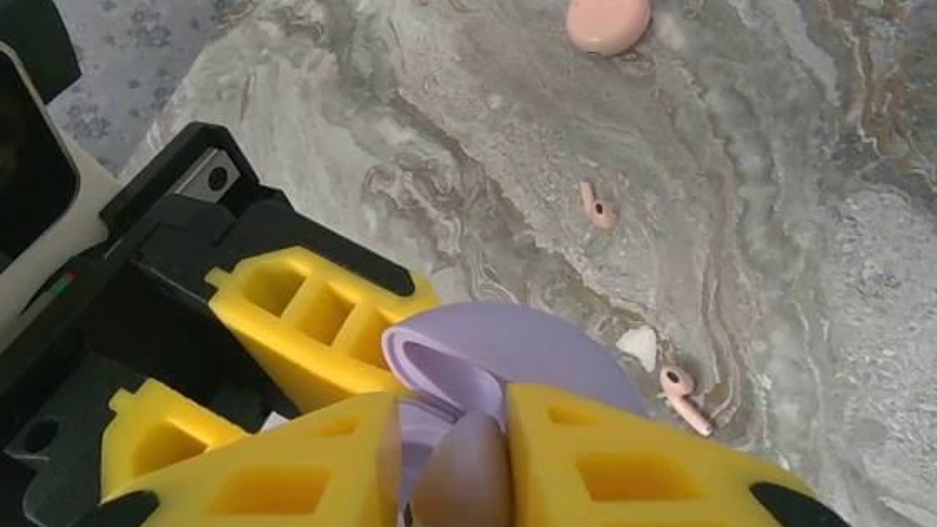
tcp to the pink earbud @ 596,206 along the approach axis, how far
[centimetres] 23.9
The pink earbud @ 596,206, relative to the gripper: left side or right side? right
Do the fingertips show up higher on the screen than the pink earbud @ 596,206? no
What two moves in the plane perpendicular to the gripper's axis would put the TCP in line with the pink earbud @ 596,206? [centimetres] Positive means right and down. [8.2, 9.6]
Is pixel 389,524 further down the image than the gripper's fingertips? yes
